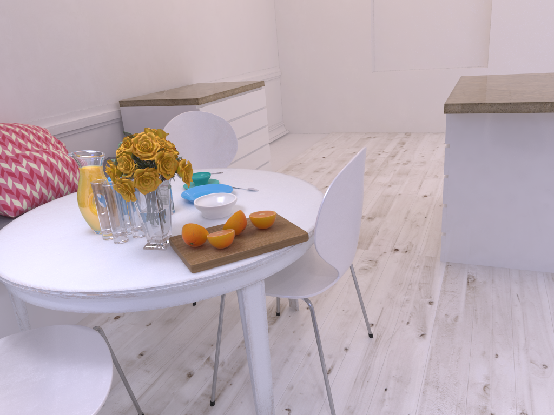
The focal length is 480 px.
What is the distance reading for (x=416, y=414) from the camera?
1550mm

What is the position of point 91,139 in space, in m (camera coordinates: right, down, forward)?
(-1.24, -0.46, 3.22)

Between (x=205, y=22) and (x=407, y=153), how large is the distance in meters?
2.28

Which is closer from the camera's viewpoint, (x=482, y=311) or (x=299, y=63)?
(x=482, y=311)

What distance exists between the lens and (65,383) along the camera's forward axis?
116 centimetres

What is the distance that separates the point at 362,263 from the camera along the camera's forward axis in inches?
101

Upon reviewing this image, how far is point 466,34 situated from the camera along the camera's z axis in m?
5.16

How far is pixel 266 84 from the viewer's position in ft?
18.6

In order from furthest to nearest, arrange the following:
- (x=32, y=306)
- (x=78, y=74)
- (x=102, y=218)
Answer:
(x=78, y=74), (x=32, y=306), (x=102, y=218)

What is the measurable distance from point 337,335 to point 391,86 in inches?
164

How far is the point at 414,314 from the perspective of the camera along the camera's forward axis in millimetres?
2083

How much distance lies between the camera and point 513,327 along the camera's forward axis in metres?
1.95

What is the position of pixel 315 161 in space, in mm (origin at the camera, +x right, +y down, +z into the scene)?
(377, -445, 4675)

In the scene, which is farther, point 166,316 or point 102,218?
point 166,316

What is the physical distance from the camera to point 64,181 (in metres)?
2.40

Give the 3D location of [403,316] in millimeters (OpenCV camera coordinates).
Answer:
(547, 472, 2077)

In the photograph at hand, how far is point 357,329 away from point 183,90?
2.45 metres

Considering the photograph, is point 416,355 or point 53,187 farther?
point 53,187

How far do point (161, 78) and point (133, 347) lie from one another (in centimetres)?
248

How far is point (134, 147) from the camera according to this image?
4.13 feet

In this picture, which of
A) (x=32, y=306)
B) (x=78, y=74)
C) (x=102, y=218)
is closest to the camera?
(x=102, y=218)

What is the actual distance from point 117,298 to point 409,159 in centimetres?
373

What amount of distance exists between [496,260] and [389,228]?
2.36ft
